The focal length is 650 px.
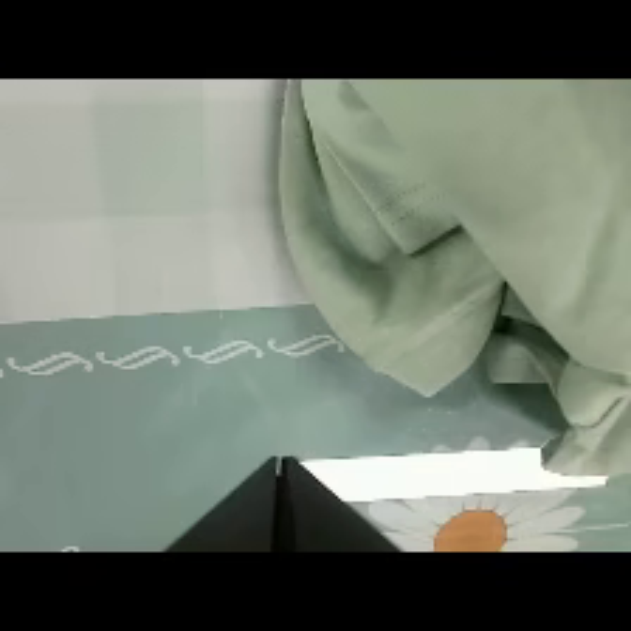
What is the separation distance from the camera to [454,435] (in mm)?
338

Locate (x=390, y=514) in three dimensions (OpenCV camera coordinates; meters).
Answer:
(0.064, 0.090, 0.354)

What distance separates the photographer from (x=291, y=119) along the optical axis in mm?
255

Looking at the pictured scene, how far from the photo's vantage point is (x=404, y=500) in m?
0.351

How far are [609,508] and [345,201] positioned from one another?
248mm

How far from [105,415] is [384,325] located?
0.133 metres

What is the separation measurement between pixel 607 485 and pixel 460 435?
100 millimetres

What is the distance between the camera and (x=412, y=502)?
353 millimetres

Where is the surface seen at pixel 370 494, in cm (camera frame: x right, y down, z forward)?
(5.2, 7.7, 34.7)

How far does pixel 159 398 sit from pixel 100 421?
29 mm

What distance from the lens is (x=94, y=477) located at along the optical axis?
0.309m

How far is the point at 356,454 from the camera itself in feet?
1.098

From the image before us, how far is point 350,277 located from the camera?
0.279 metres

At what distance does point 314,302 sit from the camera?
0.296m

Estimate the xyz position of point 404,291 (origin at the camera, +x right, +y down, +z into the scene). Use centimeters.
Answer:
(5.7, -2.6, 28.4)

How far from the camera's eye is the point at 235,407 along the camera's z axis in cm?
31.0

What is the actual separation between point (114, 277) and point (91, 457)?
0.284 feet

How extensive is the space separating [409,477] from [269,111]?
0.199m
